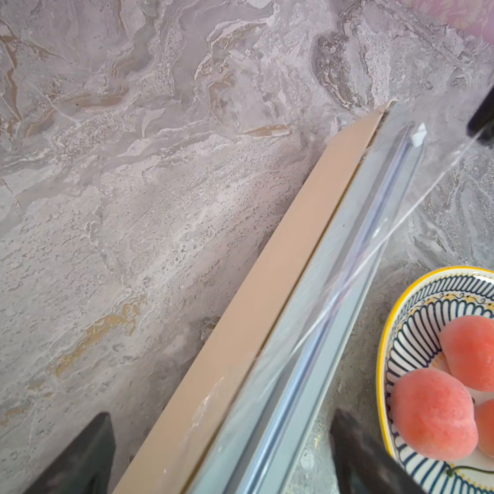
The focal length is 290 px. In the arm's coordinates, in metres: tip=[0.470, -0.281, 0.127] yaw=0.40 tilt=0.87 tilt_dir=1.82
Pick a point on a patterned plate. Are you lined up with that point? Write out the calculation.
Patterned plate: pixel (455, 291)
Spot straight below the gripper: (193, 404)
Offset right in the image ≈ 0.215 m
Offset up in the image ≈ 0.079 m
Image right, in the arm's axes = (cos(yaw), sin(yaw)) = (cos(0.40), sin(0.40)) = (0.921, 0.389)
Image up, in the arm's axes = (-sin(yaw), cos(yaw)) = (-0.389, 0.921)
Move = offset right · image right + offset up · image up = 0.215 · (0.921, 0.389) + 0.079 · (-0.389, 0.921) = (0.167, 0.156) m
New position = tip + move = (0.470, -0.281) + (0.167, 0.156) = (0.637, -0.125) m
Length of the move = √(0.167² + 0.156²) = 0.229 m
Lined up (within 0.02 m)? 0.229 ≥ 0.02, so no
